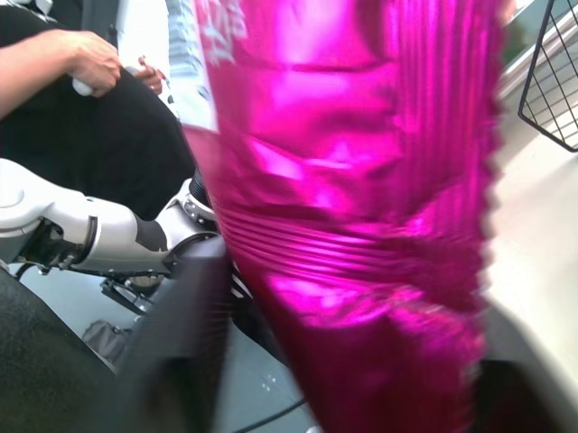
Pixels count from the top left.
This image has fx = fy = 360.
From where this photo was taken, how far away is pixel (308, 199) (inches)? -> 2.4
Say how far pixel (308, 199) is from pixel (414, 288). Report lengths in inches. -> 1.0
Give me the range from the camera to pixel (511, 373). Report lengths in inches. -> 2.4
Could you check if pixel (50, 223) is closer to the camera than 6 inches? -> Nope.
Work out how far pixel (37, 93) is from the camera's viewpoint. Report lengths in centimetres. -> 62.9
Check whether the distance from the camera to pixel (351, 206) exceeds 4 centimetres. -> Yep.
